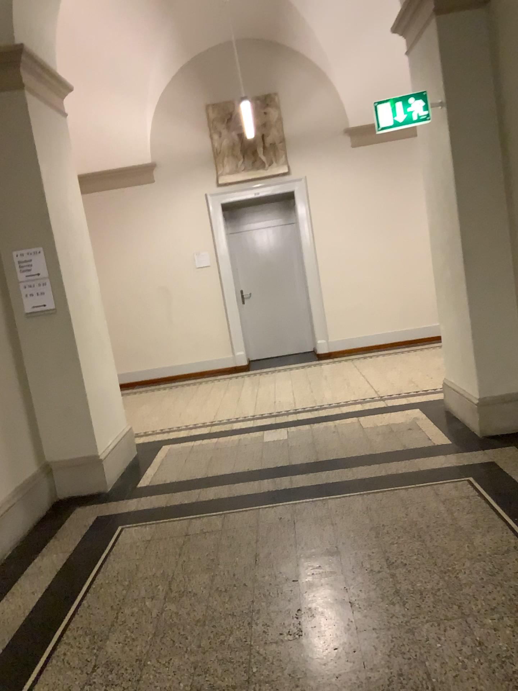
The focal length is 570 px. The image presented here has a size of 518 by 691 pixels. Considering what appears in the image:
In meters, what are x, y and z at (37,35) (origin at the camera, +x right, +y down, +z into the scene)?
(-1.55, -2.13, 4.04)

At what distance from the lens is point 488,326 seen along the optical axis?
12.6 feet

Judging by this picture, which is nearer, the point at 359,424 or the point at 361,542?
the point at 361,542

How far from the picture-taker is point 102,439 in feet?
14.0

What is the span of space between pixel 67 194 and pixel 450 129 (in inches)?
107

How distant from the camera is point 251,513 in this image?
10.7 feet

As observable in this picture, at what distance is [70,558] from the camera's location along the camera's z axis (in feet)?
9.86

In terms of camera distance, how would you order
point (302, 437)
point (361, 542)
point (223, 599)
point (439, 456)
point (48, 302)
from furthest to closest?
point (302, 437) > point (48, 302) > point (439, 456) > point (361, 542) > point (223, 599)

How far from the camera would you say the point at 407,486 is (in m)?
3.30

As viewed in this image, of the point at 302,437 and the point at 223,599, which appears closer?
the point at 223,599

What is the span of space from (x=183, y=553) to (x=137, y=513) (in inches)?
27.1

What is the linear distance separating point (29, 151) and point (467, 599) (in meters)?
3.63

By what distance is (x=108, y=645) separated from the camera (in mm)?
2264

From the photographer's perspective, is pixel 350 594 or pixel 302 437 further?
pixel 302 437

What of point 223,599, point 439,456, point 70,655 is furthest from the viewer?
point 439,456

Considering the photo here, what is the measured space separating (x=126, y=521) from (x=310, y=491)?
1098 millimetres

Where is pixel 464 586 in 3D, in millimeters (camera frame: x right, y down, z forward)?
(821, 986, 2289)

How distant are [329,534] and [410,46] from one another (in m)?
3.64

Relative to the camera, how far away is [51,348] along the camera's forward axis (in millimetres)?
3959

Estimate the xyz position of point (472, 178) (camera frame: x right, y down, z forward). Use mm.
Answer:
(1412, -1052, 3787)

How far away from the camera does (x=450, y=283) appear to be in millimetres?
4152

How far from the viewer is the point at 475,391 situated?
3.84 m

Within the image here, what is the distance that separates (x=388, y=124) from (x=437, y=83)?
39 centimetres
